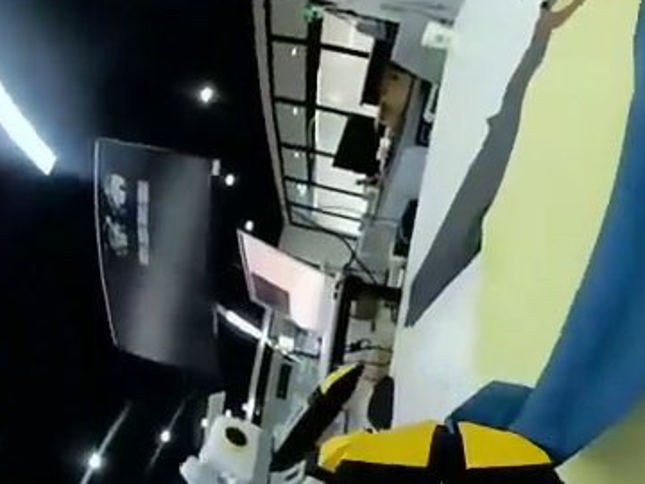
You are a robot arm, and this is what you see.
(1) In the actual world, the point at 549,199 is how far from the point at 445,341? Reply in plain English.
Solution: The point at 549,199 and the point at 445,341 sit about 22.2 centimetres from each other.
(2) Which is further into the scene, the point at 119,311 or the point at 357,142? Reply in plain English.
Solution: Between the point at 119,311 and the point at 357,142, the greater distance from the camera belongs to the point at 357,142.
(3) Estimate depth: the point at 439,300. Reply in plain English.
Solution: The range from the camera to the point at 439,300 is 44.0 centimetres.
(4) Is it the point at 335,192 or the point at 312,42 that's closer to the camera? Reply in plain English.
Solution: The point at 335,192 and the point at 312,42 differ in depth, and the closer of them is the point at 312,42.
